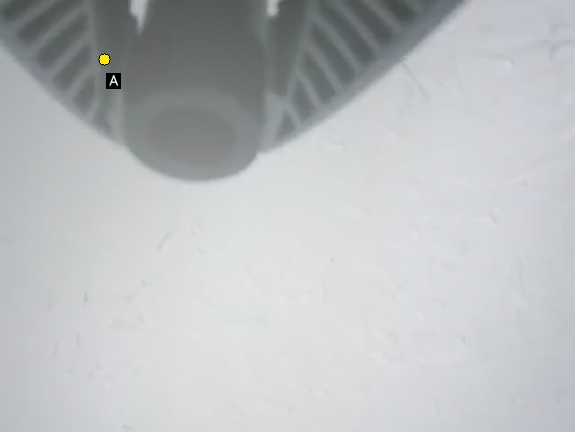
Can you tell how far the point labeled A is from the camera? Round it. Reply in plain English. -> I'd estimate 0.08 m.
